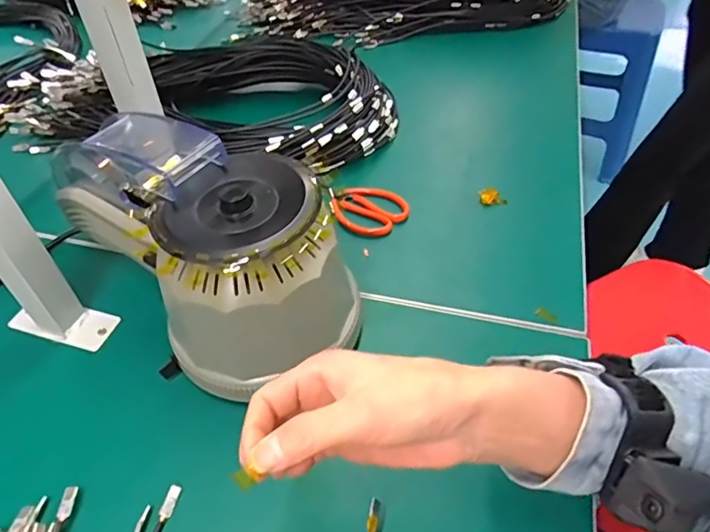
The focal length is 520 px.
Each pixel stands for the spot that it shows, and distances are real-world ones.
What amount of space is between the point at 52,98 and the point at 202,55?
0.220 m

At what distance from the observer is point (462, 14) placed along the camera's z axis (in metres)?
0.896

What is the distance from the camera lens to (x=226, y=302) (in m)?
0.349

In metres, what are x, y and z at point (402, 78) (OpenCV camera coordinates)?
(0.080, -0.320, 0.894)

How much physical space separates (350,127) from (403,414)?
43.8 centimetres

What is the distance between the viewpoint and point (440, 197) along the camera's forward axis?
1.983ft

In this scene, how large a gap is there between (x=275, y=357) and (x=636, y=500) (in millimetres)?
268

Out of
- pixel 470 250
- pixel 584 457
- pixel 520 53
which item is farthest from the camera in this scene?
pixel 520 53

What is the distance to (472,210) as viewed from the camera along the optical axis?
57.2 cm

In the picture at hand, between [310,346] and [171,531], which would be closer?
[171,531]

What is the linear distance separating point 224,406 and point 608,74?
5.997 feet

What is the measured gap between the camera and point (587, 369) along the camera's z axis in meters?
0.303

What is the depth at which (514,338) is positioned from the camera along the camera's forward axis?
460 millimetres

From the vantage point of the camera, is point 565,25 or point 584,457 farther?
point 565,25

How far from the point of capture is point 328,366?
270 mm

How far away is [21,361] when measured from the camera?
17.99 inches

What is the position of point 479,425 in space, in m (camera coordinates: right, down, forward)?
(0.062, 0.079, 0.260)

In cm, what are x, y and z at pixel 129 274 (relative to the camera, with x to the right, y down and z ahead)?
(-22.2, 0.9, 50.9)

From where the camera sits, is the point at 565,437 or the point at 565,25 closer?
the point at 565,437

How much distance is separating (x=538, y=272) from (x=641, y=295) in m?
0.405

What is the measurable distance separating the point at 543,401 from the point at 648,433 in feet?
0.202

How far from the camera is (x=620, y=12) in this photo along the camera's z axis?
159.2cm

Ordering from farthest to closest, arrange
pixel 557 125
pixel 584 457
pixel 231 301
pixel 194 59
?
1. pixel 194 59
2. pixel 557 125
3. pixel 231 301
4. pixel 584 457
